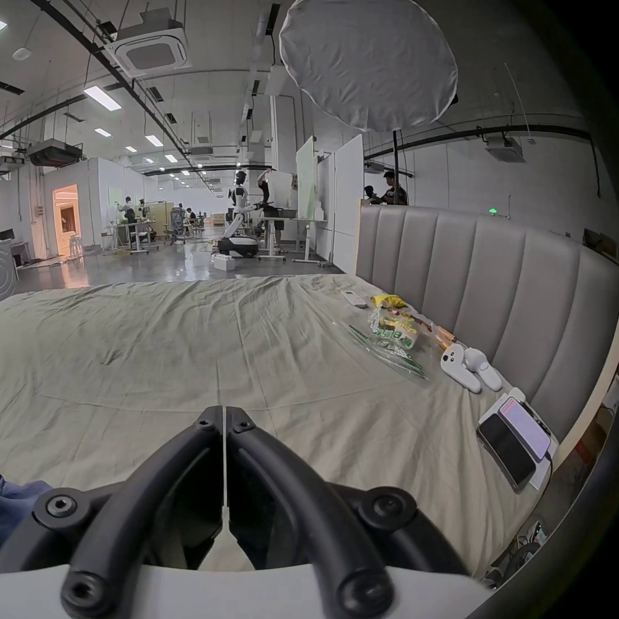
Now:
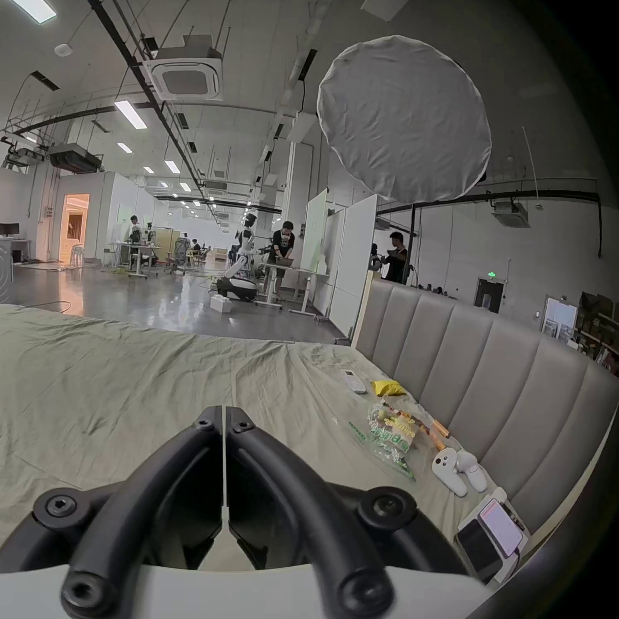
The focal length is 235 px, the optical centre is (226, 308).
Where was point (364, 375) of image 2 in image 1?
[364, 294]
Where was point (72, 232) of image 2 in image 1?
[67, 226]
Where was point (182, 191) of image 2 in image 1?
[168, 163]
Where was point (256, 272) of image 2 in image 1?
[256, 230]
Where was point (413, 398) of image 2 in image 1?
[415, 310]
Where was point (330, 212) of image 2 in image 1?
[319, 158]
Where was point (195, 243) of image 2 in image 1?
[190, 211]
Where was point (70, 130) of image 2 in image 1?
[44, 127]
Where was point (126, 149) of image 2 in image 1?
[105, 133]
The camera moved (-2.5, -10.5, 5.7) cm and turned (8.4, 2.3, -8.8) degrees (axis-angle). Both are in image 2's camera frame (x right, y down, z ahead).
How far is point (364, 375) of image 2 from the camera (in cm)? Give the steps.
Match in image 1: (364, 294)
Lens distortion: too large to triangulate
Depth ≈ 75.3 cm
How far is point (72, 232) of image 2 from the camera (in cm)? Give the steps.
Match in image 1: (67, 226)
Lens distortion: too large to triangulate
Depth ≈ 613.9 cm
